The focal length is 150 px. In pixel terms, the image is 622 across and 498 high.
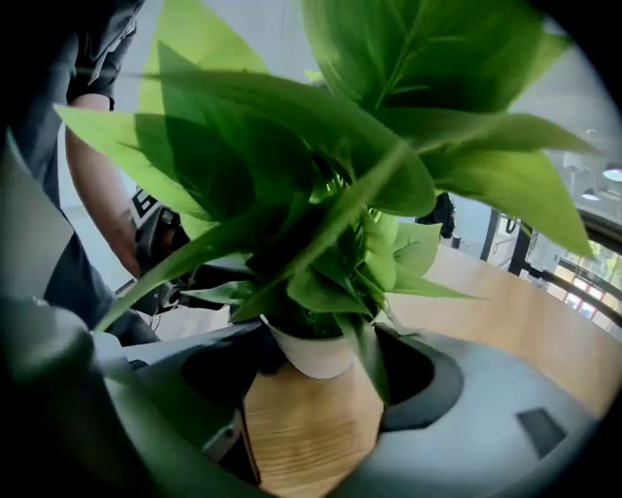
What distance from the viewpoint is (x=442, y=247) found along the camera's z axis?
54.1 cm

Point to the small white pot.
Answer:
(314, 351)
